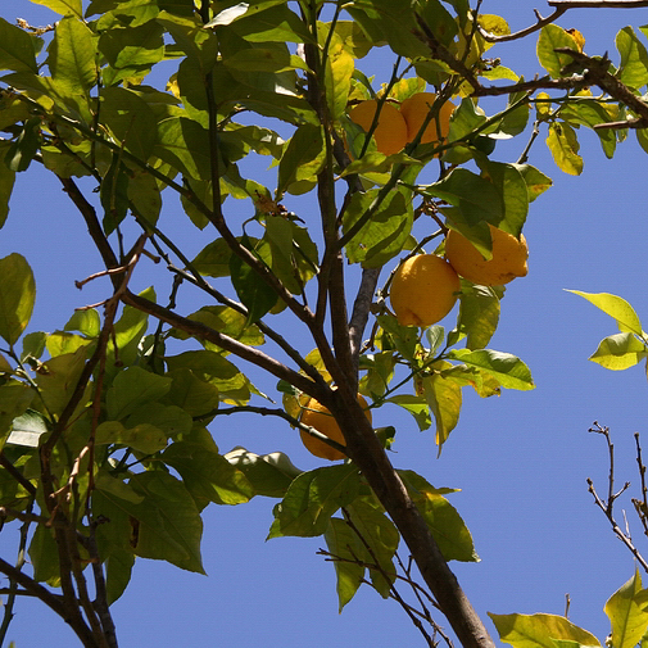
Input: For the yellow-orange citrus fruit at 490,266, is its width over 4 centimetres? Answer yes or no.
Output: Yes
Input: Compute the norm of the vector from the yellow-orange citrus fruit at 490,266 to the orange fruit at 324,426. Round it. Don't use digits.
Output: Twenty-three centimetres
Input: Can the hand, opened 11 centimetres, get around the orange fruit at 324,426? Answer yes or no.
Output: Yes
